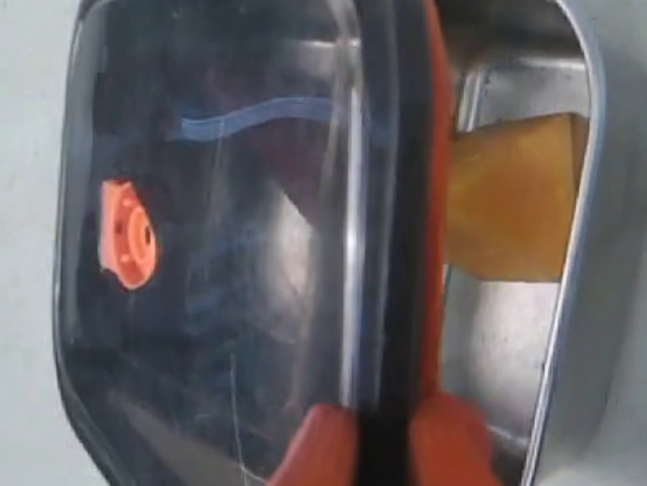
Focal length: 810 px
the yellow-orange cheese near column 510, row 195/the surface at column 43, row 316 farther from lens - the surface at column 43, row 316
